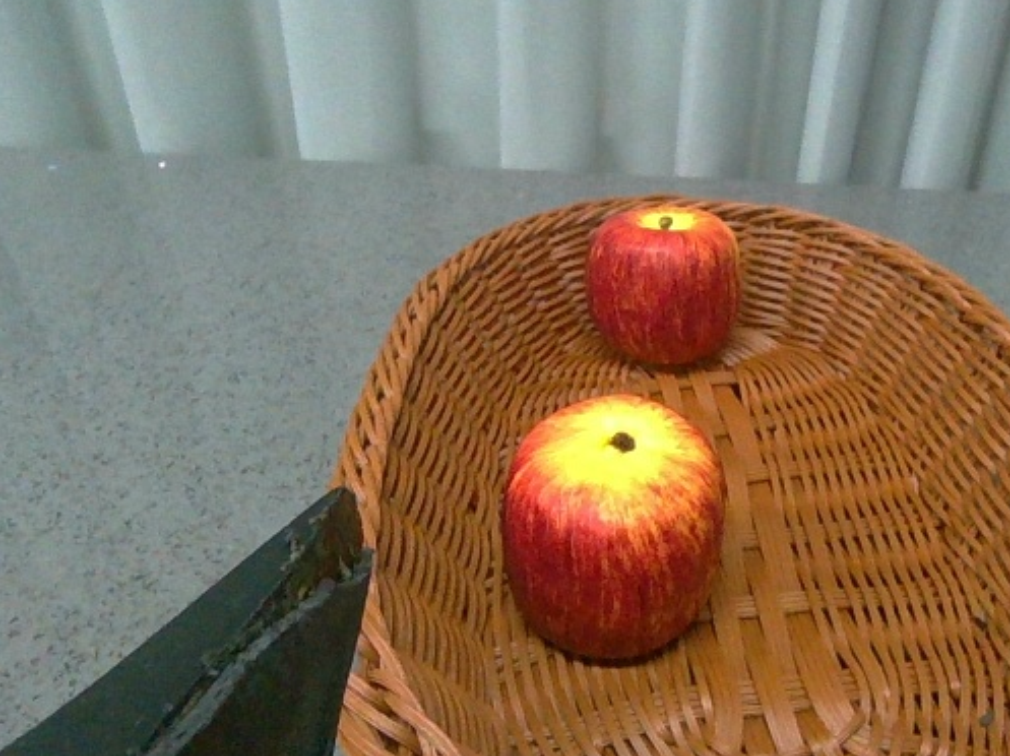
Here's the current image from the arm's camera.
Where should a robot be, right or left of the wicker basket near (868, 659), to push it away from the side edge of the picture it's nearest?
right
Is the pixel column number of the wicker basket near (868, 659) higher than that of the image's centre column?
yes
